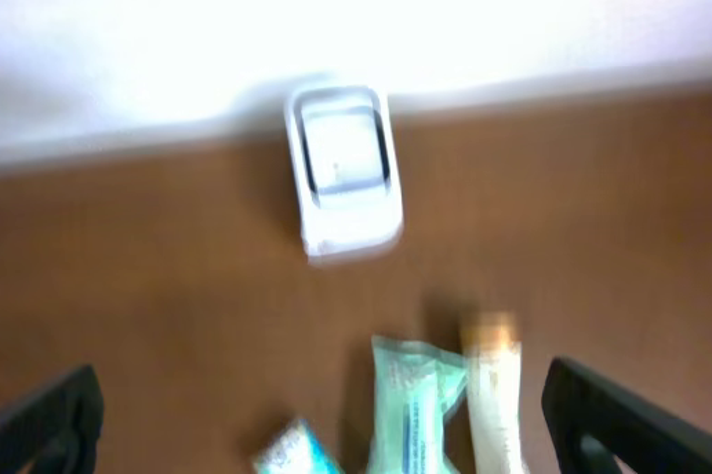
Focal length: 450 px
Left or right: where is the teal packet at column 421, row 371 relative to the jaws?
right
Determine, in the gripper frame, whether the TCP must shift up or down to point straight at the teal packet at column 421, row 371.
down
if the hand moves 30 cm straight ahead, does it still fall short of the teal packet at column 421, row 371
nope
